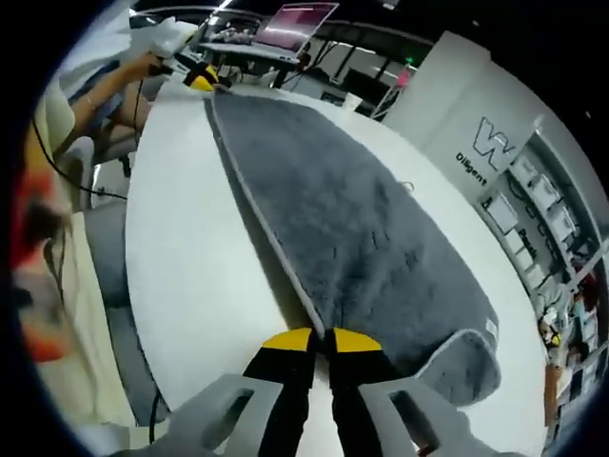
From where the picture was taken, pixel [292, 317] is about 13.1 cm away.
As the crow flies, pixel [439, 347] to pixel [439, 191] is 50.8 cm.
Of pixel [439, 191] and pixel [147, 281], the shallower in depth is pixel [147, 281].
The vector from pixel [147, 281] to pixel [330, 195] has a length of 18.4 cm.
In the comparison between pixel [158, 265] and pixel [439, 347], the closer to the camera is pixel [158, 265].
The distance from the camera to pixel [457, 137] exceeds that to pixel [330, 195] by 165.6 cm.
